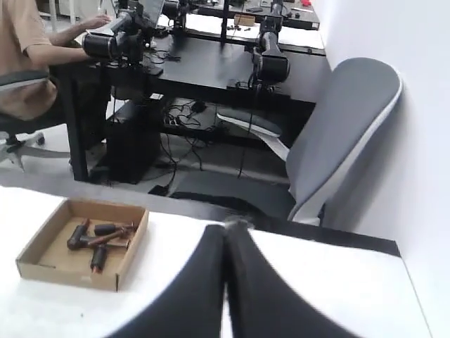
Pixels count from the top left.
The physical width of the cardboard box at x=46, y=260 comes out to 15.8cm.
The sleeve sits 129.5cm from the camera.
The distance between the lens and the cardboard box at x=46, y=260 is 55.7cm.
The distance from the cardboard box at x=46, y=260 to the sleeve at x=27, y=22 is 108.7cm.
